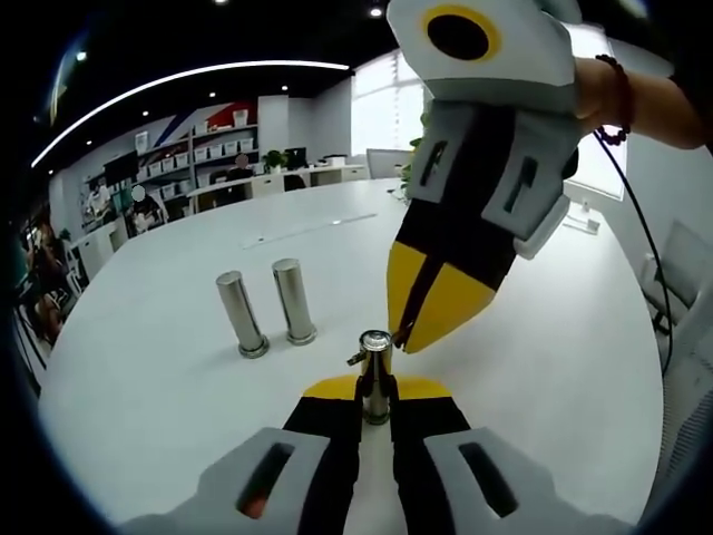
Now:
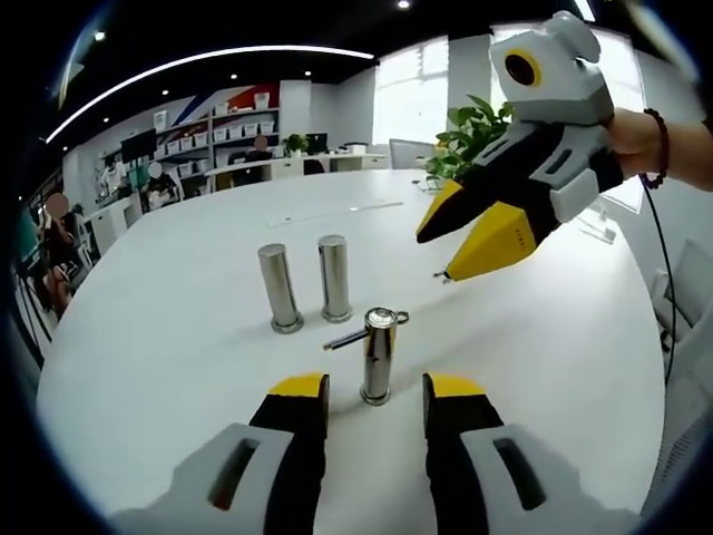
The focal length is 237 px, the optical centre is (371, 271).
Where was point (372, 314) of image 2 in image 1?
moved
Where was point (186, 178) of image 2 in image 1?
[169, 200]
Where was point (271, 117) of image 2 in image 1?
[250, 134]
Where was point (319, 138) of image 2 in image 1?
[298, 153]
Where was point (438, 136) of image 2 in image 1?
[412, 143]
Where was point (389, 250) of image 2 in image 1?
[359, 264]
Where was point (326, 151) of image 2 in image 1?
[306, 165]
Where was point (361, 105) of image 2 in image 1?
[338, 116]
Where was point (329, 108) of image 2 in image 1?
[307, 122]
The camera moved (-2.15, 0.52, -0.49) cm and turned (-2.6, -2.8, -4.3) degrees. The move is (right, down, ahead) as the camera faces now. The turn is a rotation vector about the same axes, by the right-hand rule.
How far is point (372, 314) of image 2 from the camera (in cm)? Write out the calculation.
Match in image 1: it moved, so can't triangulate
Depth by eye ≈ 9.8 cm
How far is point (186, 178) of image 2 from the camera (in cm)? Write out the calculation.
Match in image 1: (169, 200)
Lens distortion: too large to triangulate
Depth by eye ≈ 348.1 cm
